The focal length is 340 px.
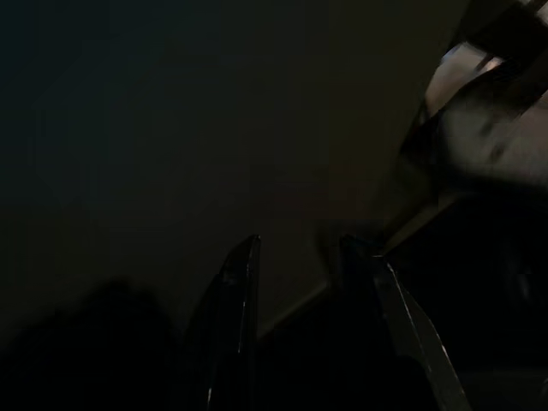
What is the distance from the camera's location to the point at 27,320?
26.5cm

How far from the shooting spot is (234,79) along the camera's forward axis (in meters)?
0.226

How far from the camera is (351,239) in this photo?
10.3 cm

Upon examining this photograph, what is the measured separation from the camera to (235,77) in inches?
8.86

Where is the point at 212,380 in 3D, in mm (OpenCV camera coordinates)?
(-12, 33, 65)

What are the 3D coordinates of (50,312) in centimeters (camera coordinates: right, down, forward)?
(-18.1, 8.7, 27.5)

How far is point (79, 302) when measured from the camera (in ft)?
0.940

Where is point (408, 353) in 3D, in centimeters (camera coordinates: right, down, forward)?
(2.7, 2.9, 6.6)

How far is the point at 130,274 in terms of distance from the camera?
0.304 metres

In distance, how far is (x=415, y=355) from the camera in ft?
0.217

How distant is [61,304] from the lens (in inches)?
10.84

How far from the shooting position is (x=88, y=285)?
28.0 cm
